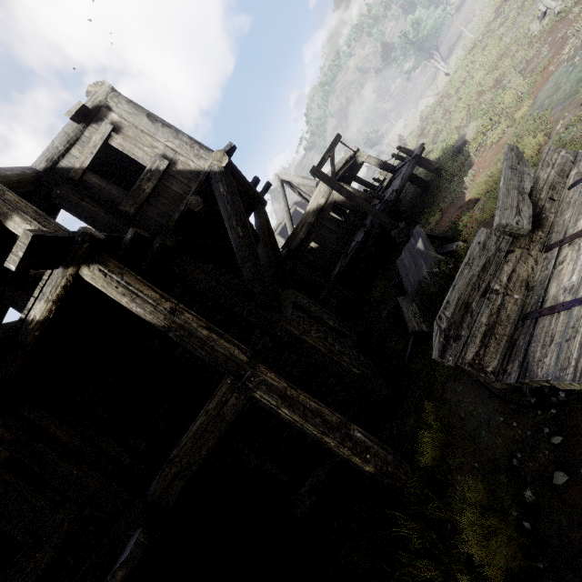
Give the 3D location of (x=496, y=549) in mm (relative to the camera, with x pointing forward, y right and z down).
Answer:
(2426, 1709, 2157)

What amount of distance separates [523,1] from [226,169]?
20.3 meters

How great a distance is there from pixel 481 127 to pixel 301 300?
31.4 ft

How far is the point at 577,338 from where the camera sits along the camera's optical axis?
202 cm

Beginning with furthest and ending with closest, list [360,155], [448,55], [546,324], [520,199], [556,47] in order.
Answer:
[448,55] > [360,155] > [556,47] > [520,199] > [546,324]

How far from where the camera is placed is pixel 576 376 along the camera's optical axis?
6.15 ft

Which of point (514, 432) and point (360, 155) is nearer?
point (514, 432)

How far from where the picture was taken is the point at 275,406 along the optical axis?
12.2 feet

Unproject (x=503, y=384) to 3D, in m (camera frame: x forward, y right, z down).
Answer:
(2.47, 1.80, 0.79)

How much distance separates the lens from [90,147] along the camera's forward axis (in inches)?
230

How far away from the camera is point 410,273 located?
8.09 metres

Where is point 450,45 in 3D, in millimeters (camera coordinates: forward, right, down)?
(56438, 30952, -47531)

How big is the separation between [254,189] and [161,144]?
9.29 ft

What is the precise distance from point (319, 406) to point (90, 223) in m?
5.75

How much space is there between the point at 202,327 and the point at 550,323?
361 cm

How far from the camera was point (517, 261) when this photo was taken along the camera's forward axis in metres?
2.95

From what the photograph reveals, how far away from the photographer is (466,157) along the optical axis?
451 inches

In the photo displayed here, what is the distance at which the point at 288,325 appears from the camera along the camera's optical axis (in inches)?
235

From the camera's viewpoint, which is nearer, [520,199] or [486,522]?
[486,522]

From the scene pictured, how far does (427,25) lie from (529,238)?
6416 centimetres

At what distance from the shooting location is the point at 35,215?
153 inches

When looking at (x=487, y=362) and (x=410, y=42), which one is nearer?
(x=487, y=362)

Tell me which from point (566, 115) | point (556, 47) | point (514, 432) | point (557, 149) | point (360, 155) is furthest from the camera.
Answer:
point (360, 155)
